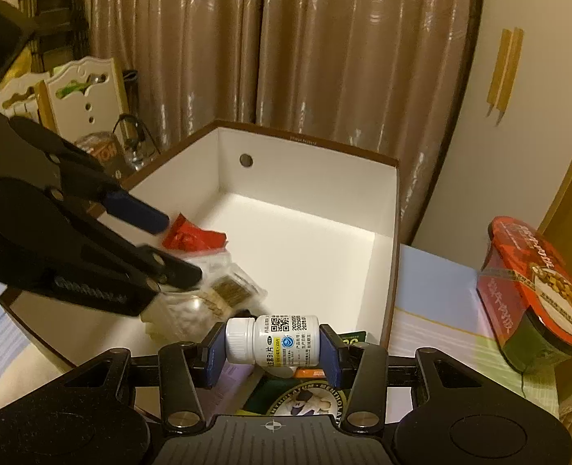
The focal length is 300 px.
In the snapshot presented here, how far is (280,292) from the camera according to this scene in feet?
1.03

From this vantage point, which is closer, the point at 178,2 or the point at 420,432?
the point at 420,432

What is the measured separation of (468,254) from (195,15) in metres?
1.30

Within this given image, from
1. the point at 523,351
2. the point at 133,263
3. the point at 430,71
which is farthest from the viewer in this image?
the point at 430,71

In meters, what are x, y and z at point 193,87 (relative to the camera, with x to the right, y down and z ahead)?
(-0.403, -0.658, 1.220)

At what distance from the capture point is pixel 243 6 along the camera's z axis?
0.94 meters

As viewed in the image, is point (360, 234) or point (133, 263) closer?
point (133, 263)

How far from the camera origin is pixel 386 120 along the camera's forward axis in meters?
1.07

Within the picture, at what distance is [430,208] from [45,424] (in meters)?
1.26

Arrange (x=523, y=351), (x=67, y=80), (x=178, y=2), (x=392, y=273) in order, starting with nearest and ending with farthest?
(x=392, y=273) → (x=523, y=351) → (x=67, y=80) → (x=178, y=2)

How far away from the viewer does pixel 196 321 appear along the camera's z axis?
0.21 meters

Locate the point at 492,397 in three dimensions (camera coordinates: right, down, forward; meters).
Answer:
(0.051, 0.039, 0.054)

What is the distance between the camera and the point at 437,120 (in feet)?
3.21

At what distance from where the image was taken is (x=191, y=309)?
8.61 inches

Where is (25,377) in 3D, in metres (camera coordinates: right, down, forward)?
(-0.252, 0.134, 0.189)

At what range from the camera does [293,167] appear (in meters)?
0.39

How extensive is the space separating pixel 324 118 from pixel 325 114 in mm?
19

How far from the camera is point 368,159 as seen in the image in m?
0.34

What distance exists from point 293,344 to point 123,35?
1.74 m

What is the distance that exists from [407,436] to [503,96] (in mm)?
744

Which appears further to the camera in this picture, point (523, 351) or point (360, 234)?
point (360, 234)

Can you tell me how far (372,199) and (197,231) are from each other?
0.702ft

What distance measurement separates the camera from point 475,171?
69.2 cm
